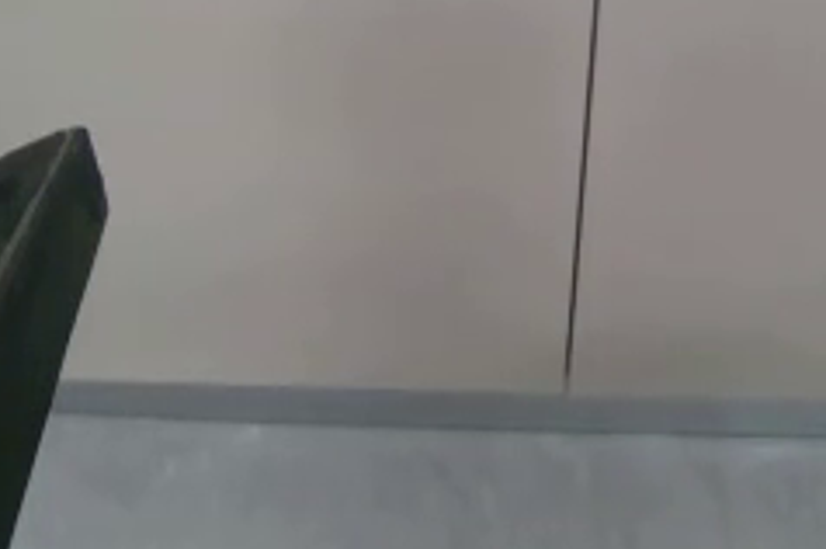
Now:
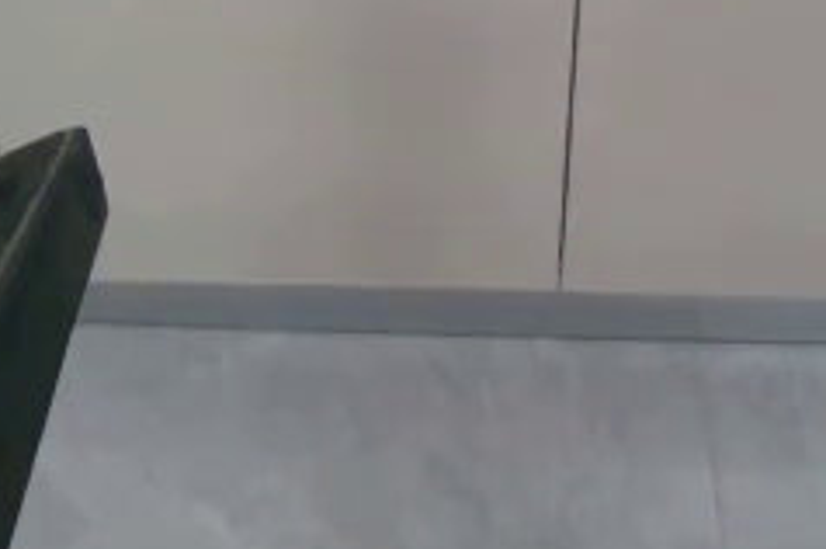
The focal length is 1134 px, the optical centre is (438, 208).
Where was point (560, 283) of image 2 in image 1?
[566, 387]
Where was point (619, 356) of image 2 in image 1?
[630, 450]
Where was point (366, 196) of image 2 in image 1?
[353, 296]
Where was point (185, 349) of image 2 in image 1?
[160, 442]
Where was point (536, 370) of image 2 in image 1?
[540, 466]
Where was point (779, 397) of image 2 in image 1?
[804, 499]
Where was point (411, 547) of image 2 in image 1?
out of view
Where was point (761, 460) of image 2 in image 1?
out of view
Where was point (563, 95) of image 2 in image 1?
[572, 193]
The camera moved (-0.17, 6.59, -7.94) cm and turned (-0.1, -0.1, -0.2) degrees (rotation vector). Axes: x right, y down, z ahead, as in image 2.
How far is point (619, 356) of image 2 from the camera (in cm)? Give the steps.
Match in image 1: (630, 450)
Lens distortion: small
Without the rotation = (630, 450) rotated by (0.1, 0.1, 0.2) degrees = (631, 449)
Shift in y = 449 - 356 = 93 px
Pixels from centre = 449 - 208 = 241 px
Depth = (focal length × move down - pixels from centre × move ahead) / shift = (1134 × 6.59 - 241 × (-7.94)) / 93 = (7473.06 - (-1913.54)) / 93 = 9386.6 / 93 = 100.9 cm
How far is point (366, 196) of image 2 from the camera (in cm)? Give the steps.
Match in image 1: (353, 296)
Lens distortion: small
Without the rotation = (353, 296) rotated by (0.1, 0.1, 0.2) degrees = (355, 294)
Shift in y = 294 - 196 = 98 px
Pixels from centre = 294 - 208 = 86 px
Depth = (focal length × move down - pixels from centre × move ahead) / shift = (1134 × 6.59 - 86 × (-7.94)) / 98 = (7473.06 - (-682.84)) / 98 = 8155.9 / 98 = 83.2 cm
